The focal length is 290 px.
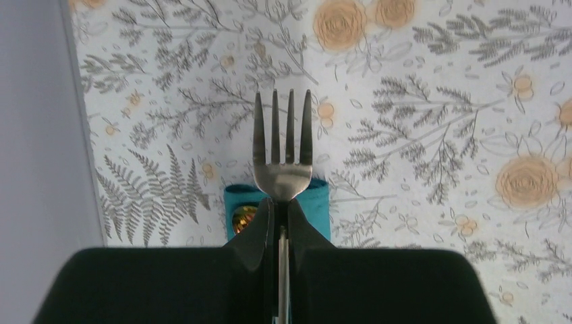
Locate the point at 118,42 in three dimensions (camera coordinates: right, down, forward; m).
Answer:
(-0.153, -0.111, 0.260)

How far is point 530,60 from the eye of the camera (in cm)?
19.8

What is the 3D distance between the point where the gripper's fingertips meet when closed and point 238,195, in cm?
9.5

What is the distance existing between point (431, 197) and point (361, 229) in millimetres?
61

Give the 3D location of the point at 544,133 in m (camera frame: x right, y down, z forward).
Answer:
(0.182, -0.023, 0.203)

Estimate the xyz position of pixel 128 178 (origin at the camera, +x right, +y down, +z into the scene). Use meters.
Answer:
(-0.155, 0.013, 0.282)

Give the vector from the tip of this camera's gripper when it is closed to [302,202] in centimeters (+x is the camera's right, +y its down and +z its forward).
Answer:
(1.4, 1.0, 7.5)

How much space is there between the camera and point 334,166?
238 millimetres

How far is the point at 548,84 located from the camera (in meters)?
0.198

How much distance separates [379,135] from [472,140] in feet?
0.220

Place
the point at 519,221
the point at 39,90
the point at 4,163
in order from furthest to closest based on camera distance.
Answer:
the point at 39,90 > the point at 4,163 > the point at 519,221

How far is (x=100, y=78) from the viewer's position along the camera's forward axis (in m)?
0.270

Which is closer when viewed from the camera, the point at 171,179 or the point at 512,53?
the point at 512,53

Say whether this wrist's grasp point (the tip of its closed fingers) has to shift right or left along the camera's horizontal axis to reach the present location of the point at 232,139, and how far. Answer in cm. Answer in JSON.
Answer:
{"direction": "left", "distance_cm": 4.6}

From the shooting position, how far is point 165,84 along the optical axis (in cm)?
25.7

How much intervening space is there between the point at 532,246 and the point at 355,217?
13.2 centimetres

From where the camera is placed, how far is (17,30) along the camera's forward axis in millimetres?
264

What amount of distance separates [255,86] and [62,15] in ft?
0.724

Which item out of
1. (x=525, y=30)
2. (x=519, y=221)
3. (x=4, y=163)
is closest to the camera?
(x=525, y=30)

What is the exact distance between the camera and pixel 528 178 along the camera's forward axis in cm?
21.0

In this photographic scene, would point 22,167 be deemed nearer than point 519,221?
No

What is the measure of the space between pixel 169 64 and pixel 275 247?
0.227m

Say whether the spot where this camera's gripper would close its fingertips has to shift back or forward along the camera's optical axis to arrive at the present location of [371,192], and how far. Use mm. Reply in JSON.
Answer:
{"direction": "forward", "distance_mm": 86}

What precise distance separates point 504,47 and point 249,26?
0.188 metres

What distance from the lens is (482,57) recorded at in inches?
8.01

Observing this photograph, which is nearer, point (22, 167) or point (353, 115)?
point (353, 115)

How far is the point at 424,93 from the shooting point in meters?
0.215
